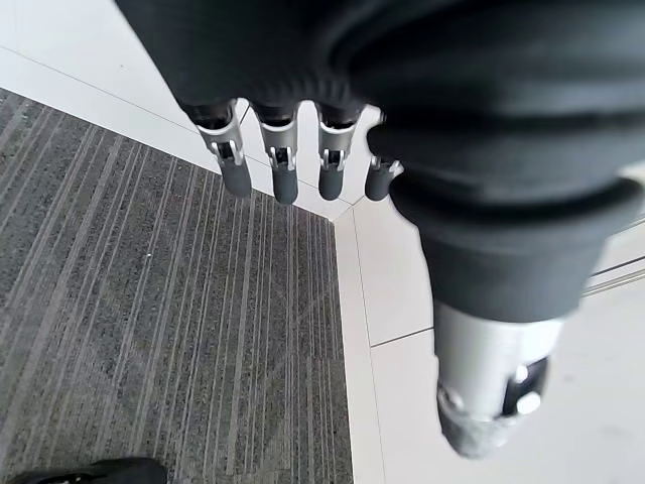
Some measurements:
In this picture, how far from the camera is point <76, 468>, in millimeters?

417 mm.

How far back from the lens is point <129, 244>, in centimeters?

58.7 cm.

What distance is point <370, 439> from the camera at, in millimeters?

647 mm.

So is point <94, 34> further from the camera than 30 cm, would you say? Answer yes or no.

Yes.

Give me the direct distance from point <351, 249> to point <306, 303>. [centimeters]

22.2 cm.

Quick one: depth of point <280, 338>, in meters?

0.680 m.

